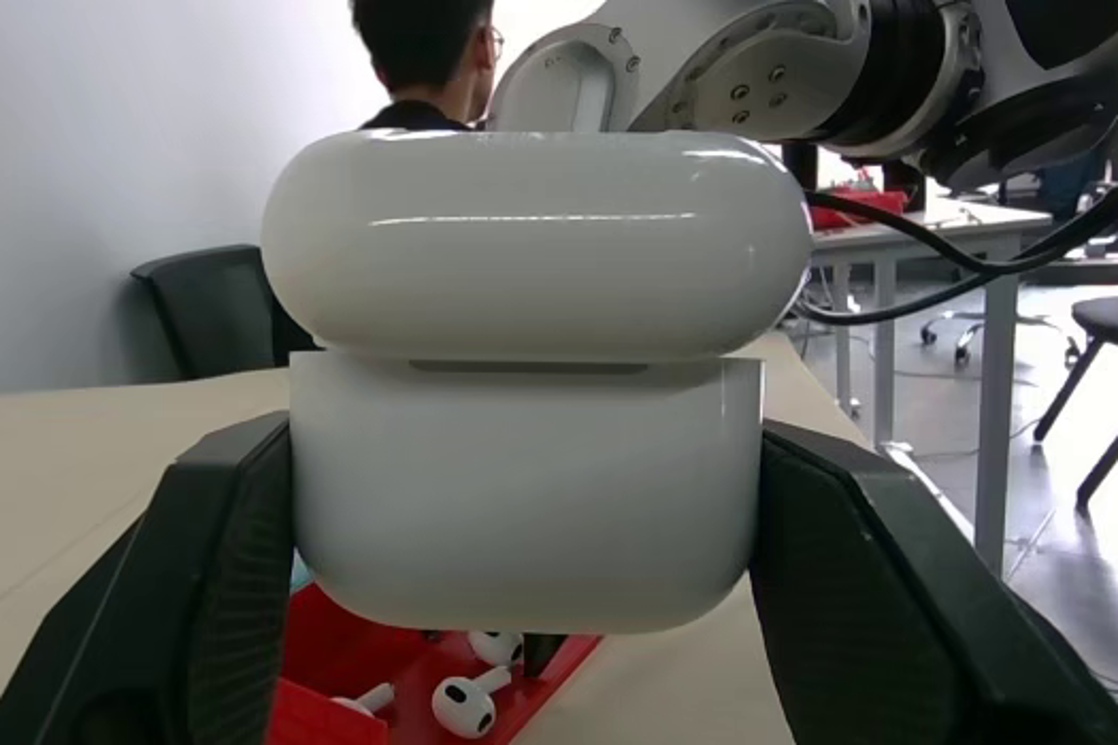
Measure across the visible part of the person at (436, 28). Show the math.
Real size ≈ 15.3 cm
Opposite edges: (360, 34), (492, 25)
Size in the image = sqrt((492 - 360)^2 + (34 - 25)^2) = 132 px
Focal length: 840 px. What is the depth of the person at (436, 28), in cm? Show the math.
Distance = focal length * real size / size in the image = 840 * 15.3 / 132 = 97.4 cm
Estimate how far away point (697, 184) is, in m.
0.078
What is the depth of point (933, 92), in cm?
28.6
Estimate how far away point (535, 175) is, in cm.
7.9
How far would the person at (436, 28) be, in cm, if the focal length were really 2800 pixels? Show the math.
Distance = focal length * real size / size in the image = 2800 * 15.3 / 132 = 324.5 cm
